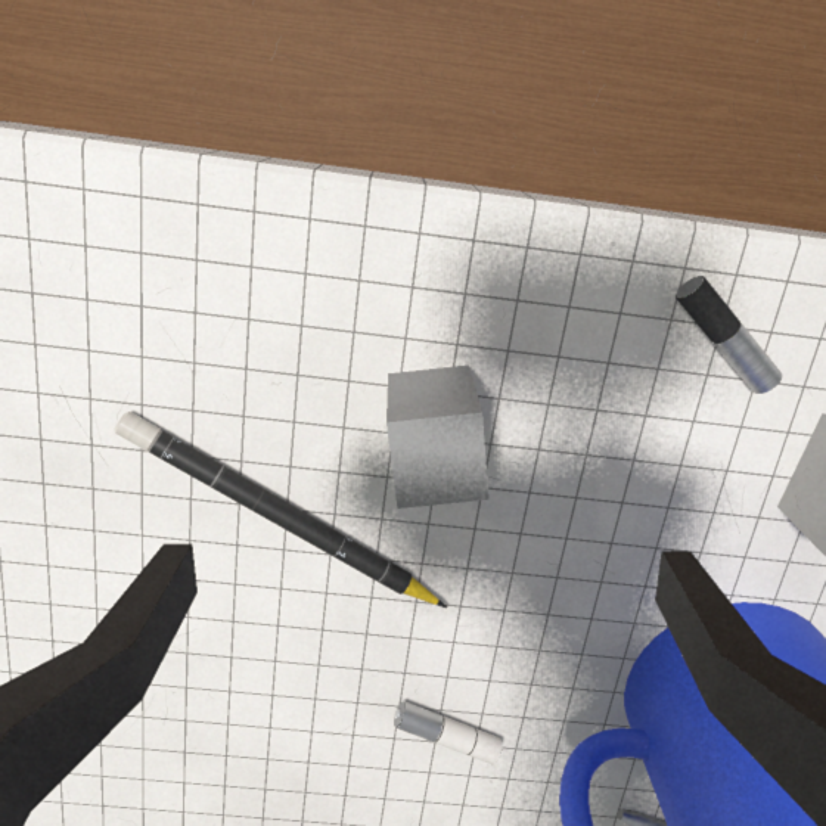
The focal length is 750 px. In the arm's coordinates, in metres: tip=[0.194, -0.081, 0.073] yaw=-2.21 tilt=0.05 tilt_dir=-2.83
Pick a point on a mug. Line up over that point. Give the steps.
Mug: pixel (692, 739)
Going straight down, the gripper lands at: (410, 336)
Gap right in the image: about 0.092 m
Gap up in the image: about -0.124 m
Image right, in the arm's axes = (cos(yaw), sin(yaw)) = (cos(-2.21), sin(-2.21)) = (-0.597, -0.803)
Image up, in the arm's axes = (-sin(yaw), cos(yaw)) = (0.803, -0.597)
Move = gap right * image right + gap up * image up = 0.092 * (-0.597, -0.803) + (-0.124) * (0.803, -0.597) = (-0.154, 0.000) m
Goal = tip + move = (0.194, -0.081) + (-0.154, 0.000) = (0.040, -0.081) m
Distance to move = sqrt((-0.154)^2 + 0.000^2) = 0.154 m
Lined up already (within 0.02 m)? 0.154 >= 0.02, so no
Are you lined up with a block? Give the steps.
Block: pixel (435, 437)
Going straight down, the gripper lands at: (410, 336)
Gap right in the image: about 0.007 m
Gap up in the image: about -0.017 m
Image right, in the arm's axes = (cos(yaw), sin(yaw)) = (cos(-2.21), sin(-2.21)) = (-0.597, -0.803)
Image up, in the arm's axes = (-sin(yaw), cos(yaw)) = (0.803, -0.597)
Move = gap right * image right + gap up * image up = 0.007 * (-0.597, -0.803) + (-0.017) * (0.803, -0.597) = (-0.018, 0.005) m
Goal = tip + move = (0.194, -0.081) + (-0.018, 0.005) = (0.176, -0.076) m
Distance to move = sqrt((-0.018)^2 + 0.005^2) = 0.019 m
Lined up (within 0.02 m)? 0.019 < 0.02, so yes
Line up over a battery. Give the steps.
Battery: pixel (729, 335)
Going straight down, the gripper lands at: (410, 336)
Gap right in the image: about 0.099 m
Gap up in the image: about 0.003 m
Image right, in the arm's axes = (cos(yaw), sin(yaw)) = (cos(-2.21), sin(-2.21)) = (-0.597, -0.803)
Image up, in the arm's axes = (-sin(yaw), cos(yaw)) = (0.803, -0.597)
Move = gap right * image right + gap up * image up = 0.099 * (-0.597, -0.803) + 0.003 * (0.803, -0.597) = (-0.057, -0.081) m
Goal = tip + move = (0.194, -0.081) + (-0.057, -0.081) = (0.137, -0.162) m
Distance to move = sqrt((-0.057)^2 + (-0.081)^2) = 0.099 m
Lined up already (within 0.02 m)? 0.099 >= 0.02, so no
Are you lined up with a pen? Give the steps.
Pen: pixel (270, 506)
Going straight down, the gripper lands at: (410, 336)
Gap right in the image: about -0.048 m
Gap up in the image: about -0.058 m
Image right, in the arm's axes = (cos(yaw), sin(yaw)) = (cos(-2.21), sin(-2.21)) = (-0.597, -0.803)
Image up, in the arm's axes = (-sin(yaw), cos(yaw)) = (0.803, -0.597)
Move = gap right * image right + gap up * image up = -0.048 * (-0.597, -0.803) + (-0.058) * (0.803, -0.597) = (-0.018, 0.073) m
Goal = tip + move = (0.194, -0.081) + (-0.018, 0.073) = (0.176, -0.008) m
Distance to move = sqrt((-0.018)^2 + 0.073^2) = 0.075 m
Lined up (within 0.02 m)? 0.075 >= 0.02, so no
